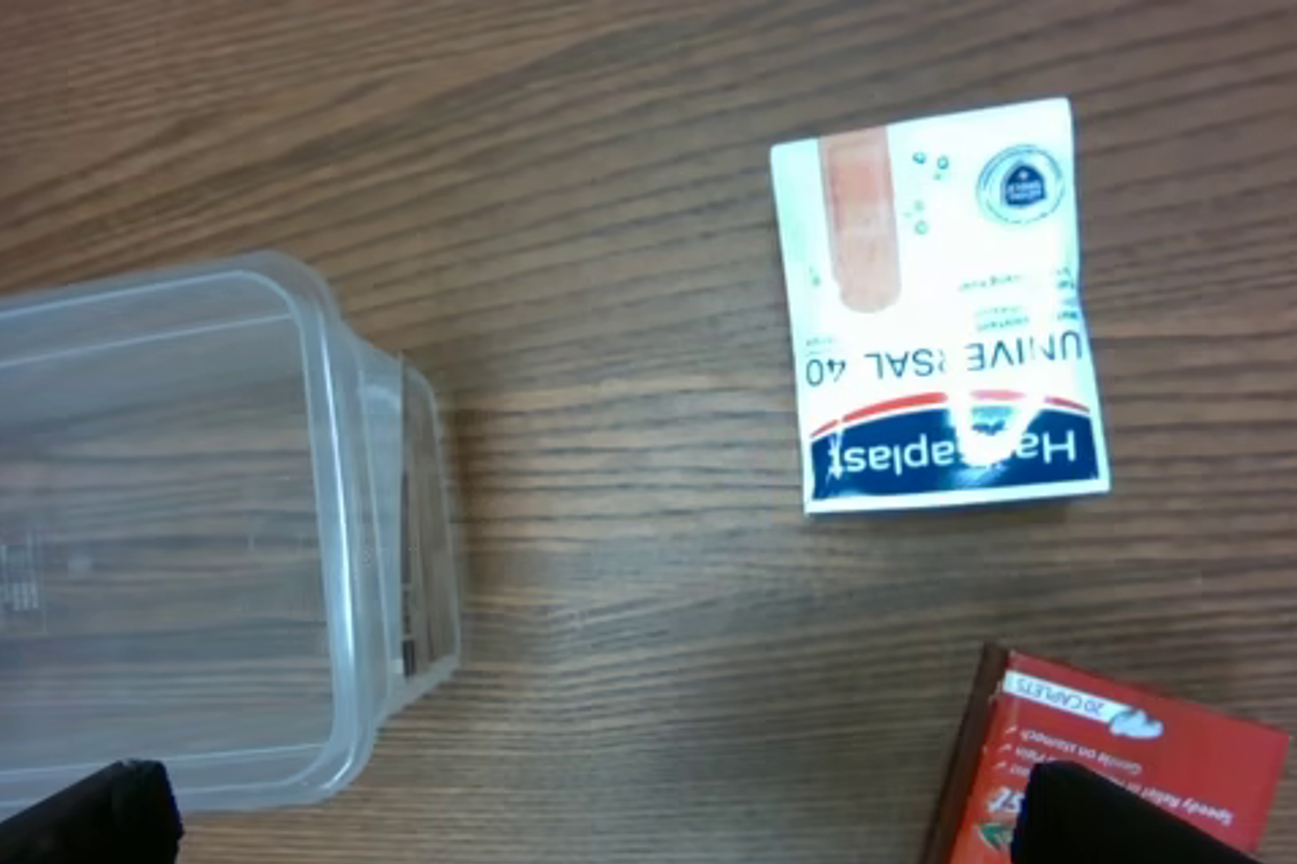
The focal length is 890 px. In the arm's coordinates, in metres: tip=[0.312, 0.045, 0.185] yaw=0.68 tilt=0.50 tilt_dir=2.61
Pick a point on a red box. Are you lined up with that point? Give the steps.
Red box: at (1186, 753)
Going straight down, the gripper lands at: (700, 615)
Gap right in the picture ≈ 0.127 m
Gap up in the picture ≈ -0.028 m
Picture right, in the arm's axes = (cos(yaw), sin(yaw)) = (cos(0.68), sin(0.68)) = (0.778, 0.629)
Picture up, in the arm's axes = (-sin(yaw), cos(yaw)) = (-0.629, 0.778)
Move = gap right * picture right + gap up * picture up = 0.127 * (0.778, 0.629) + (-0.028) * (-0.629, 0.778) = (0.116, 0.058) m
Goal = tip + move = (0.312, 0.045) + (0.116, 0.058) = (0.428, 0.103) m
Distance to move = sqrt(0.116^2 + 0.058^2) = 0.130 m
Lined up (within 0.02 m)? 0.130 >= 0.02, so no
